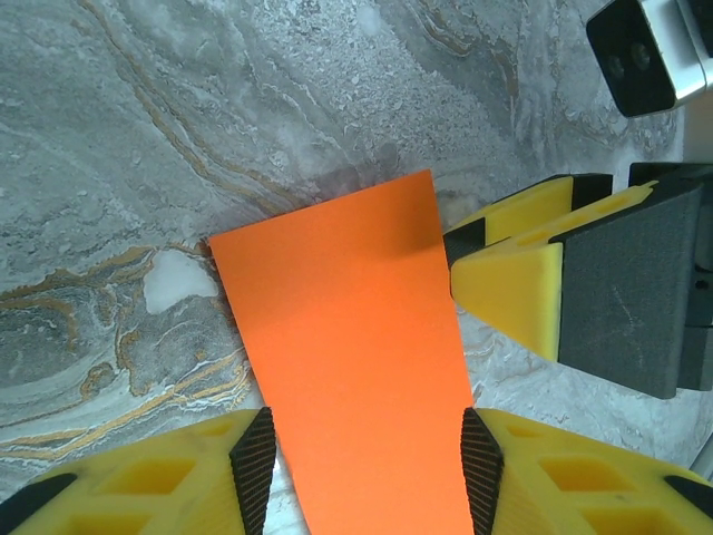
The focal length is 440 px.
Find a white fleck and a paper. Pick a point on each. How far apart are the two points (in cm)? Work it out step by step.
White fleck: pixel (176, 278), depth ≈ 13.1 cm
Paper: pixel (335, 283), depth ≈ 15.7 cm
Offset in the image plane ≈ 4.7 cm
Depth offset = 15.7 - 13.1 = 2.6 cm
Straight-line distance = √(offset in the image plane² + depth offset²) = √(4.7² + 2.6²) = 5.4 cm
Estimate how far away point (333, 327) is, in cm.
15.7
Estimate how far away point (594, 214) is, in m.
0.13
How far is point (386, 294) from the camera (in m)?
0.17
